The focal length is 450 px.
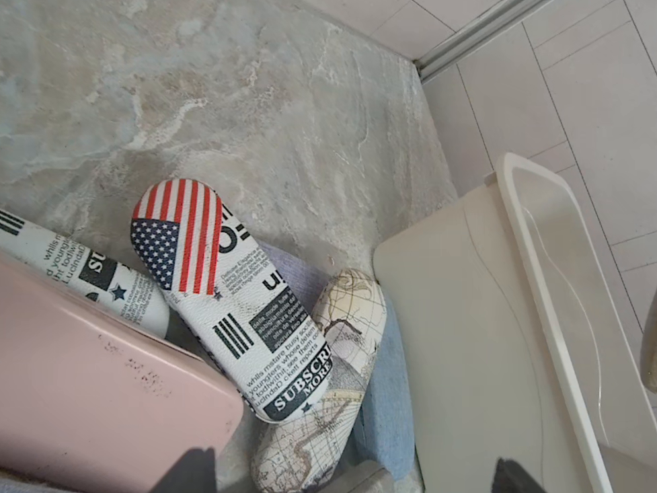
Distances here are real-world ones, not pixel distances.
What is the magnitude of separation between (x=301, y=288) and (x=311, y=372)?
0.261ft

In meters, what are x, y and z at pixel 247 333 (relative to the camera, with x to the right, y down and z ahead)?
(-0.048, 0.048, 0.284)

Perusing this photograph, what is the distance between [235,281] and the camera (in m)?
0.288

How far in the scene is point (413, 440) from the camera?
38.9 centimetres

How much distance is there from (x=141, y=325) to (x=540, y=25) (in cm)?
67.7

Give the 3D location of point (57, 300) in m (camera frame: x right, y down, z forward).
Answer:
(-0.119, 0.021, 0.212)

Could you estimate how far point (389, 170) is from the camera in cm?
55.6

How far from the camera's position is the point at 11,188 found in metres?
0.263

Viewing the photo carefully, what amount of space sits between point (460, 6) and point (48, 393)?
2.156 feet

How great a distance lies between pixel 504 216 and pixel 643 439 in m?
0.272

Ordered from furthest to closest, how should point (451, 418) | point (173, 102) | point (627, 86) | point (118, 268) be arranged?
point (627, 86)
point (451, 418)
point (173, 102)
point (118, 268)

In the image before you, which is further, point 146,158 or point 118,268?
point 146,158

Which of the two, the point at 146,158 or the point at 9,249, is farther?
the point at 146,158

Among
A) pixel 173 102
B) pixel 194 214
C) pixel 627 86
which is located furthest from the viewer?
pixel 627 86

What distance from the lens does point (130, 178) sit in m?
0.314

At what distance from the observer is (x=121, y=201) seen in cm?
30.5

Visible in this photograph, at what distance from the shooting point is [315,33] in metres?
0.523

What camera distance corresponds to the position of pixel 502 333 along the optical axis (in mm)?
360

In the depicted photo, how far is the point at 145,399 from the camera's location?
0.238m

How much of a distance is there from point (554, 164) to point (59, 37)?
2.043 feet

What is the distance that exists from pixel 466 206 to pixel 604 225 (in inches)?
13.21

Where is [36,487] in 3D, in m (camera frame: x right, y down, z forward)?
(-0.112, 0.087, 0.191)

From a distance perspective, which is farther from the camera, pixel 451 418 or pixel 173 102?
pixel 451 418
